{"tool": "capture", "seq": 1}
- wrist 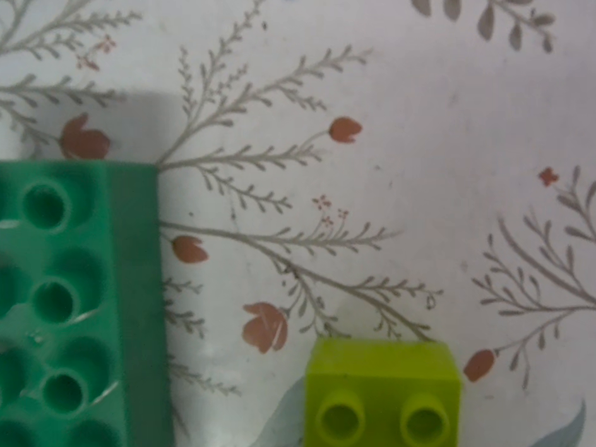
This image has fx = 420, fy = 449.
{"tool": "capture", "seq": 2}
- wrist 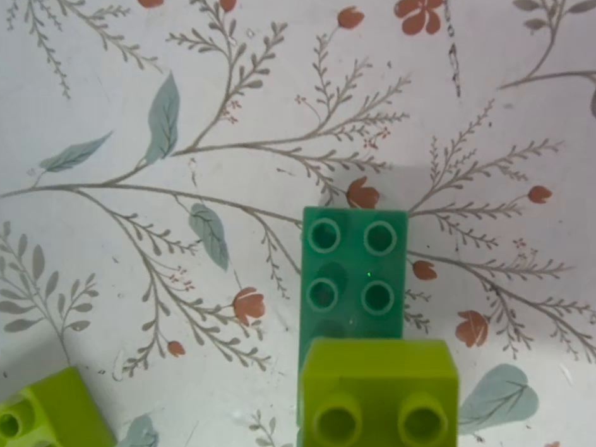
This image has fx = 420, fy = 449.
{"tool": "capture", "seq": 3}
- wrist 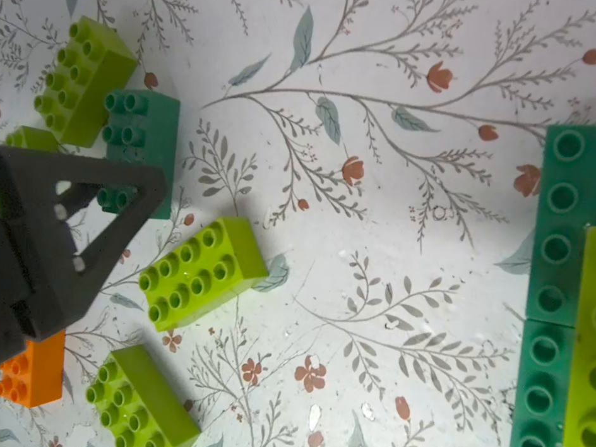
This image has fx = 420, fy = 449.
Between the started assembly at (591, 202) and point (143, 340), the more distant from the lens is point (143, 340).
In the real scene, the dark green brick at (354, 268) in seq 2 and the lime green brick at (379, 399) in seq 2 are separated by 2 inches, point to point.
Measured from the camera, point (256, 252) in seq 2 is 6 inches away.
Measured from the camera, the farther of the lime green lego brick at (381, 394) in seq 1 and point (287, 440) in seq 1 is point (287, 440) in seq 1.
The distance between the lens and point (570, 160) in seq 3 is 5 inches.
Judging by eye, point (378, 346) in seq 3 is 7 inches from the camera.
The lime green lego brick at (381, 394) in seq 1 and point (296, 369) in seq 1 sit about 1 inch from each other.
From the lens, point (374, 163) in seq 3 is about 8 inches away.
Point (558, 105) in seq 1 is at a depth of 3 inches.
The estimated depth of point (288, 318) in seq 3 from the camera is 8 inches.
